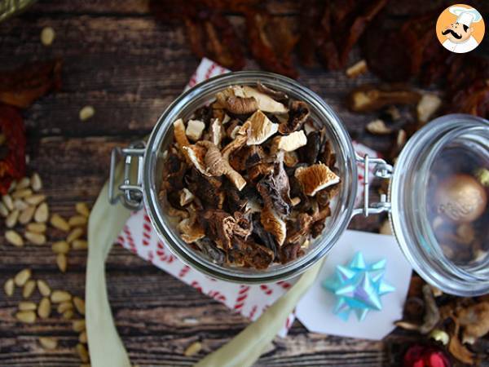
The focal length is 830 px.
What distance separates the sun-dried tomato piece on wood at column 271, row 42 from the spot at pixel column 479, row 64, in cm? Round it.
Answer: About 12 cm.
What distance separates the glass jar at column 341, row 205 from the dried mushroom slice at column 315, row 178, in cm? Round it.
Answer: About 4 cm.
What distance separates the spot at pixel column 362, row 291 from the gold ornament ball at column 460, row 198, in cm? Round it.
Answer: About 7 cm.
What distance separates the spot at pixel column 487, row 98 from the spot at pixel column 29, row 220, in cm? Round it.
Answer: About 27 cm.
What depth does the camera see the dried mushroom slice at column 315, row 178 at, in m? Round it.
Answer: Close to 0.37 m.
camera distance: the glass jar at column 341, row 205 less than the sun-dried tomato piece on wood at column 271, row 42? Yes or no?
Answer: Yes.
